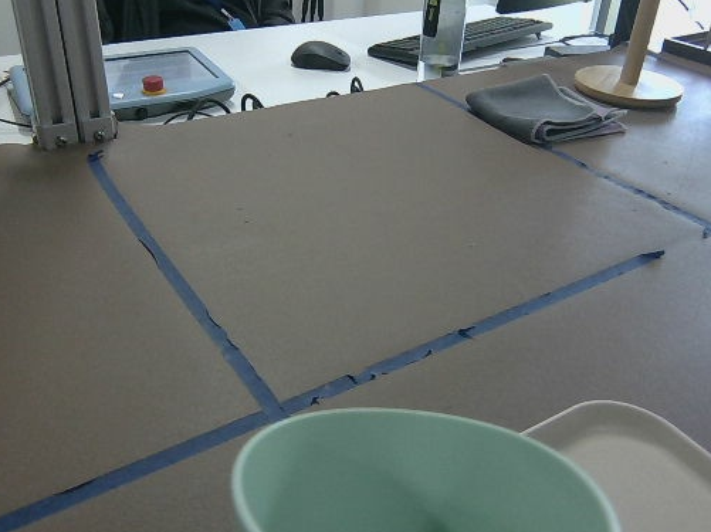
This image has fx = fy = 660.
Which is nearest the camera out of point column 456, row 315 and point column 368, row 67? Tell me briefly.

Point column 456, row 315.

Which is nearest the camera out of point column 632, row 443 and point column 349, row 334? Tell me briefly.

Point column 632, row 443.

